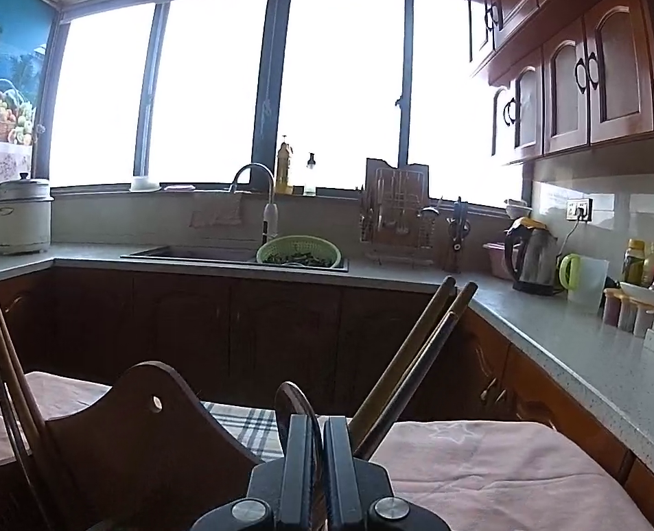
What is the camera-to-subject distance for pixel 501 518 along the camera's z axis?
11.47 inches

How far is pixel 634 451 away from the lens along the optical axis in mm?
349

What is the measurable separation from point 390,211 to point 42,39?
2118 millimetres

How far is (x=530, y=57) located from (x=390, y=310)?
1171 millimetres

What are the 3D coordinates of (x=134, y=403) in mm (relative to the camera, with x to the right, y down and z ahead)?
(-78, 54, 152)

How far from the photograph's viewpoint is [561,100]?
1.223 meters

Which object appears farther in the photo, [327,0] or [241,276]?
[327,0]

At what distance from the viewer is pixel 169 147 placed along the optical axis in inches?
78.40

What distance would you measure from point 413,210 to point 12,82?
2.109m

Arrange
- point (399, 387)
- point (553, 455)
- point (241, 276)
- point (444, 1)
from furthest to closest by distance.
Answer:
point (444, 1), point (241, 276), point (553, 455), point (399, 387)

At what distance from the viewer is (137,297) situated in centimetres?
141.5

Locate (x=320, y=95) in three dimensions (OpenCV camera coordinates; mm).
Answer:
(-28, -836, 1958)

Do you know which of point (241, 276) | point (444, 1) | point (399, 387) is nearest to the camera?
point (399, 387)

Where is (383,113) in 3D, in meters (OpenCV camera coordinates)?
(0.277, -0.751, 1.974)

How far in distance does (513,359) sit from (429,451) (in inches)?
18.38

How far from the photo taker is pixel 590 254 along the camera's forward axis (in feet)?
4.150

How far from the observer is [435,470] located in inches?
14.63

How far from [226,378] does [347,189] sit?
1029 mm

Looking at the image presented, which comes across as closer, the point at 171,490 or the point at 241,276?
the point at 171,490

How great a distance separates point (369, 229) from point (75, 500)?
5.651 ft

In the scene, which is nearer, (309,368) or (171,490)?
(171,490)

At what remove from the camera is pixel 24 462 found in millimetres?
139

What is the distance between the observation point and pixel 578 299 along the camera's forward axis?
1085 millimetres
